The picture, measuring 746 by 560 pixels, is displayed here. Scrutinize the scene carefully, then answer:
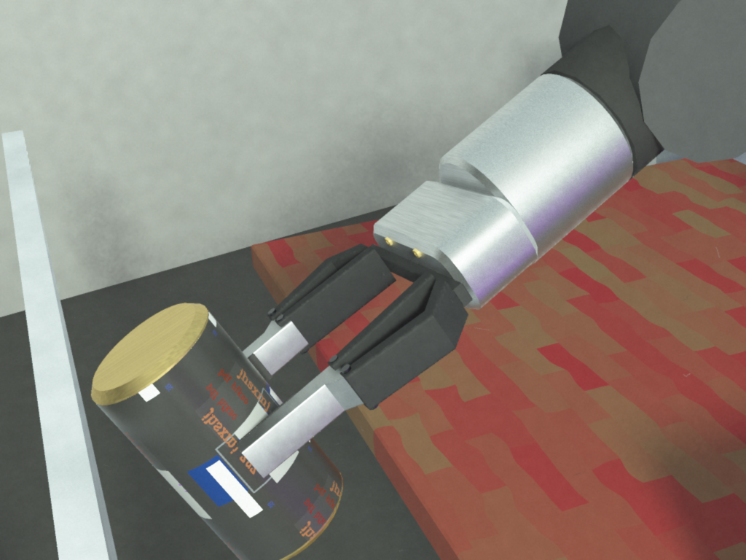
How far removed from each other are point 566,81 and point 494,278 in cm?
11.2

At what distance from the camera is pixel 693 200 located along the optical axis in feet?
3.801

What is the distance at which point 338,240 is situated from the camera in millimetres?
1113

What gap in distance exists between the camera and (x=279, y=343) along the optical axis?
52.1 centimetres

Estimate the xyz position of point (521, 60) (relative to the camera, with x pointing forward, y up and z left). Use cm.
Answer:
(349.8, 77.3, -52.5)

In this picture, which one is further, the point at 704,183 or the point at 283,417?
the point at 704,183

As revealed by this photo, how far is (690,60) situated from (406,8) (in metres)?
2.796

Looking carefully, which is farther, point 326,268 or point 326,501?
point 326,268

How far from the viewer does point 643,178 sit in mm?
1230

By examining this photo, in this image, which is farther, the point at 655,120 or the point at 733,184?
the point at 733,184

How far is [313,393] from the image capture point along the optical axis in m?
0.446

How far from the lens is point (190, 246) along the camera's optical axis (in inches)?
121.54

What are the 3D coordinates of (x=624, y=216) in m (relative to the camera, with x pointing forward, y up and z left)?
(1.130, 0.073, -0.286)

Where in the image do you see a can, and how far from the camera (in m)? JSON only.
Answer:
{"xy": [199, 426], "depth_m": 0.441}

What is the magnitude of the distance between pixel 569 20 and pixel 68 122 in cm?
240.3

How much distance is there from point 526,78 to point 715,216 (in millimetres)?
2514

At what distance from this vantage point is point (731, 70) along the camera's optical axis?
49.6 centimetres

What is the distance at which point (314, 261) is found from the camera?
3.503 ft
